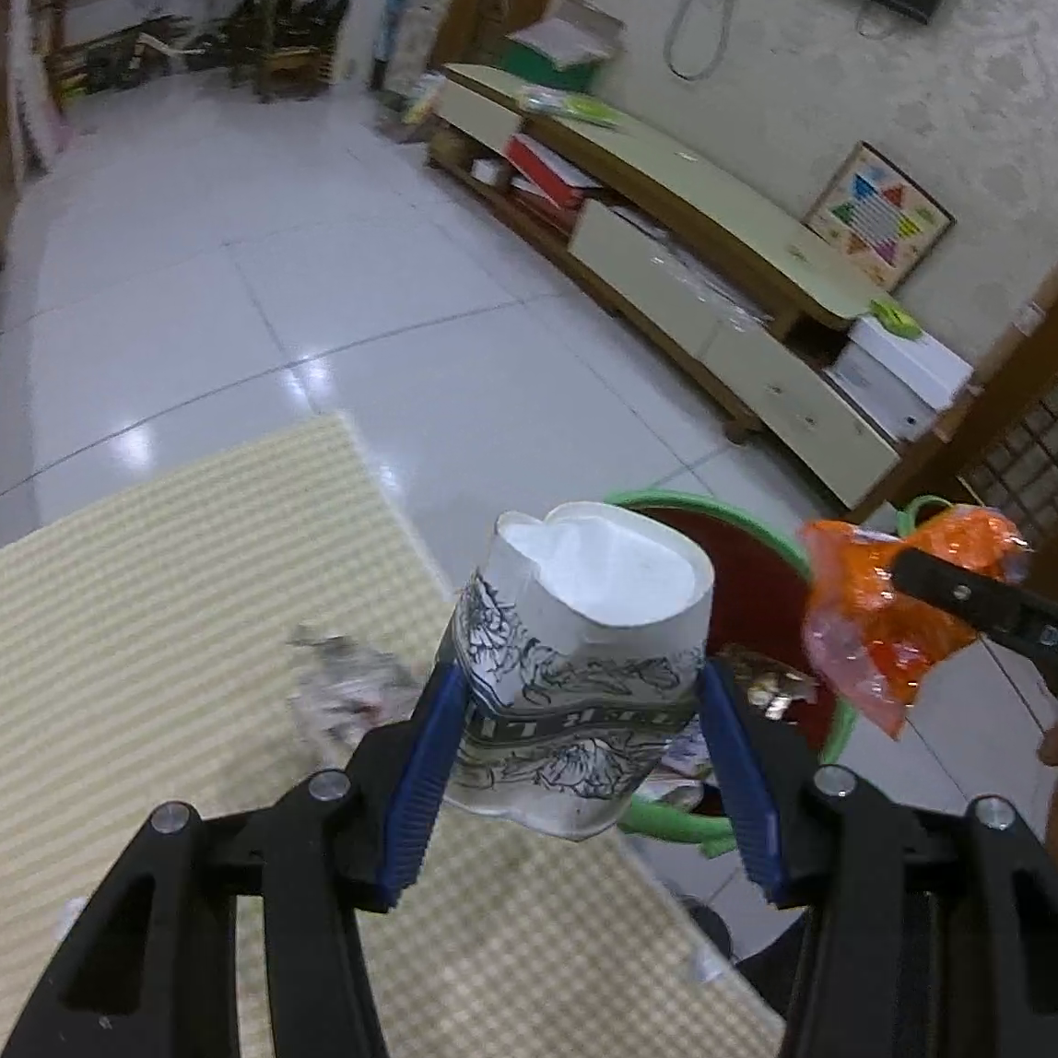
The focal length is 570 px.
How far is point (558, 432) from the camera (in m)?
1.082
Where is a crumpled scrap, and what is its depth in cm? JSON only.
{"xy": [348, 680], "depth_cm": 24.4}
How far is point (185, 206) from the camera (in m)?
1.179
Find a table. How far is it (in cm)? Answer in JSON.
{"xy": [126, 617], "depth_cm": 25.8}
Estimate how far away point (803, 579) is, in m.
0.401
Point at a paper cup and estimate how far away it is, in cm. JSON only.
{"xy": [578, 673], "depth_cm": 10.8}
